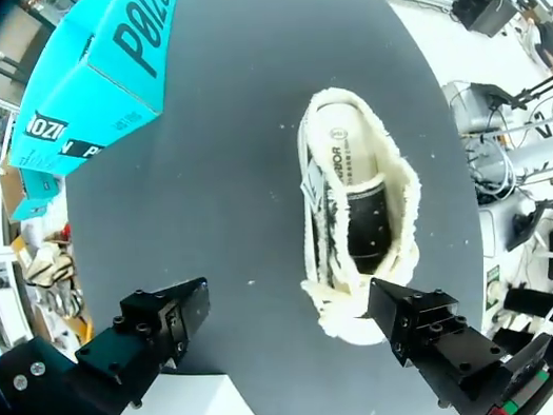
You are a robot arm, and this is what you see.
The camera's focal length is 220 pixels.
farthest of pixel (x=109, y=143) and pixel (x=129, y=50): Pixel (x=109, y=143).
spatial distance pixel (x=109, y=143) to pixel (x=275, y=126): 26.3 centimeters.
distance camera to pixel (x=393, y=85): 23.7 centimeters.
camera depth of pixel (x=394, y=107): 23.6 centimeters.
Euclidean distance pixel (x=129, y=50) to pixel (x=393, y=85): 34.3 centimeters.
direct distance pixel (x=247, y=203)–pixel (x=394, y=107): 22.1 centimeters.
estimated depth of pixel (x=232, y=116): 25.1 centimeters.
